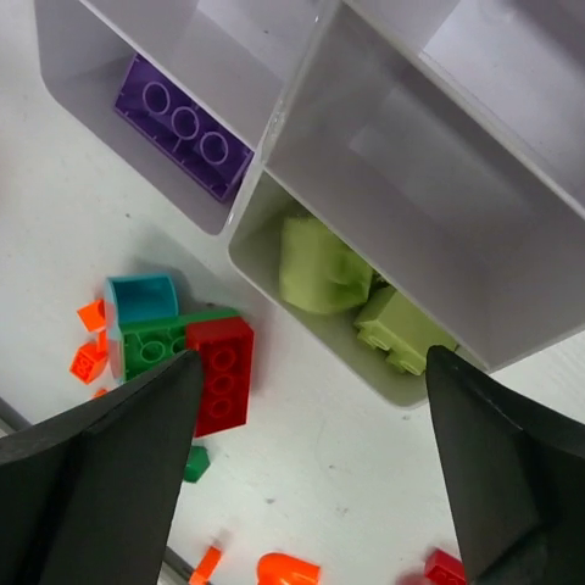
<question>how much do we shift the wrist sideways to center the fingers on the purple brick seen at <180, 128>
Answer in mm.</question>
<answer>left by 56 millimeters</answer>
<question>Determine if the end effector, advanced 200 millimeters along its pointing direction, would still be short of the purple brick seen at <180, 128>.</question>
<answer>no</answer>
